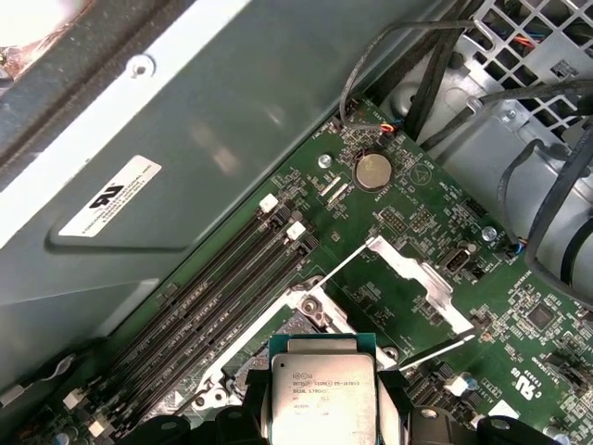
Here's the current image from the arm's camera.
Tell me which of point 200,231 and point 56,208 is more distant from the lens.
point 200,231
Relative to the camera, is point 292,104 farther off than point 46,72? (yes/no)
yes
What's the camera depth reading for point 293,207?
approx. 8.3 inches
Tell me which of point 498,85 and point 263,81 sits nearer to the lens.
point 263,81
How far would I have to move to get from point 200,231 to point 293,207 in a straight line?
approx. 2.1 inches
